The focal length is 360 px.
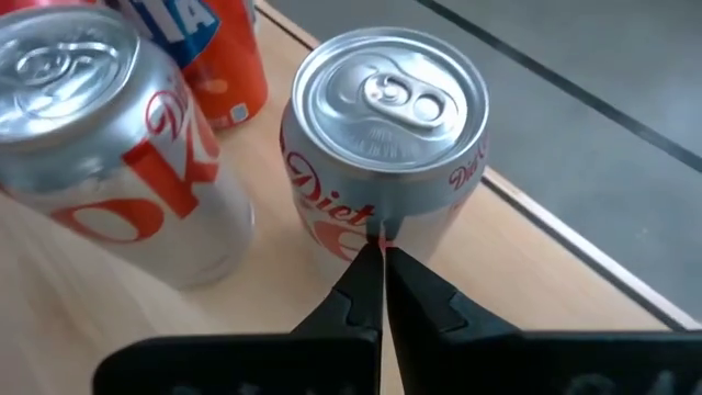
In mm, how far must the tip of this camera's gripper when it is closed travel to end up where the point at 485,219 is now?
129

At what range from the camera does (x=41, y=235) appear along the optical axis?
250 millimetres

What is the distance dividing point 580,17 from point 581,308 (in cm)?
207.8

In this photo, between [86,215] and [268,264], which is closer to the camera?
[86,215]

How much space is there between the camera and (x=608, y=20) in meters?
1.746

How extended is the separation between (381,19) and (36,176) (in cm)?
181.9

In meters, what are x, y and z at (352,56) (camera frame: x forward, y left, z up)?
(0.100, 0.001, 0.040)

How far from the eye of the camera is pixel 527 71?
1.553 meters

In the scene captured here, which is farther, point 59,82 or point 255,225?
point 255,225

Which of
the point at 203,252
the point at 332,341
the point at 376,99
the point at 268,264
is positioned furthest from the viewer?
the point at 268,264

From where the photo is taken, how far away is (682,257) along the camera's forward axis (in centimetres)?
118.6

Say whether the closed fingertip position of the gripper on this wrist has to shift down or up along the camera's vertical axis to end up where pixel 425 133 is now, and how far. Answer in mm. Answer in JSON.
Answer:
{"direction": "up", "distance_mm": 35}

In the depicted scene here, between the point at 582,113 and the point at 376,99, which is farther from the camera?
the point at 582,113

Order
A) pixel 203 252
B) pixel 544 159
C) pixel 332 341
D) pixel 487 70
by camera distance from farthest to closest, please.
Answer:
1. pixel 487 70
2. pixel 544 159
3. pixel 203 252
4. pixel 332 341

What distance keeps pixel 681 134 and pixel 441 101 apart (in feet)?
6.132

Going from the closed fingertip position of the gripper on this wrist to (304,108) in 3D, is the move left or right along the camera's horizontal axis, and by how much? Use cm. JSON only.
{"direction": "left", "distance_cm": 2.4}

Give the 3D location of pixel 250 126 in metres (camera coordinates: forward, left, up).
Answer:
(0.244, 0.074, 0.049)

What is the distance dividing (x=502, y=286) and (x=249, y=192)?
6.27 inches

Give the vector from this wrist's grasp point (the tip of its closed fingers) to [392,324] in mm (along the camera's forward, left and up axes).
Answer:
(-17, 2, -14)

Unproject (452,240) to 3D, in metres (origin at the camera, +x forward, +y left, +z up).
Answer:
(0.211, -0.056, -0.026)

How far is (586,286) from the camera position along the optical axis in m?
0.201

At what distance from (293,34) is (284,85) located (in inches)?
2.64

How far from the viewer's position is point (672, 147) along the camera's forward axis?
1394 millimetres

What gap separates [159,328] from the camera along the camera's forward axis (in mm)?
183

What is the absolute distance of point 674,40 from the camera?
1693 millimetres

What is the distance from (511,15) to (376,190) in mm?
2014

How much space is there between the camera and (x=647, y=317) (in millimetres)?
194
